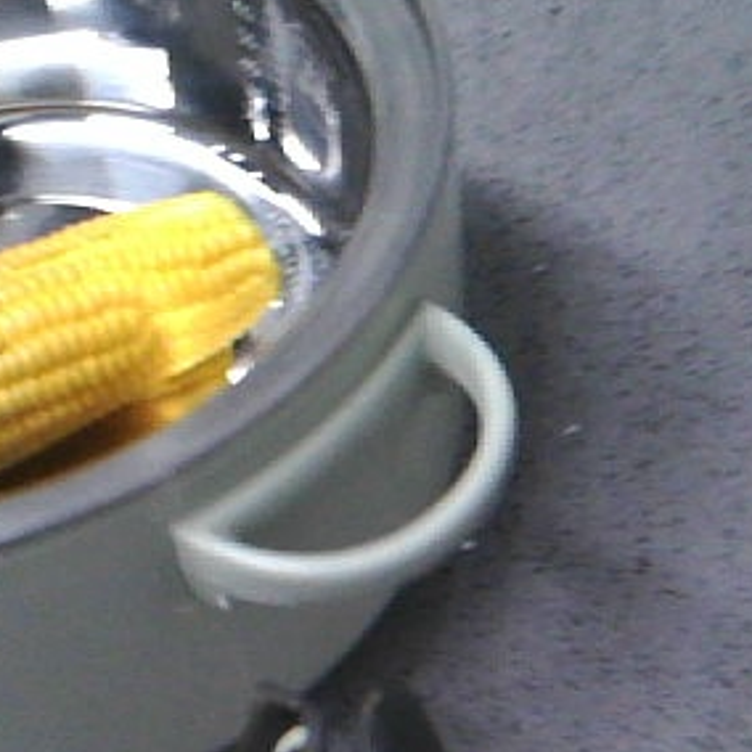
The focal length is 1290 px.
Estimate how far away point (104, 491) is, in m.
0.222
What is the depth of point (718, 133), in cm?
47.0
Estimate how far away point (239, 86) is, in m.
0.355
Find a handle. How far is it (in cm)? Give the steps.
Position in the image: (223, 567)
Endpoints: (245, 599), (503, 371)
Apparent size = sqrt((503 - 245)^2 + (599 - 371)^2) = 344 px
Physical size: about 6.6 cm
Depth = focal length * physical size / apparent size = 1290 * 6.6 / 344 = 24.8 cm
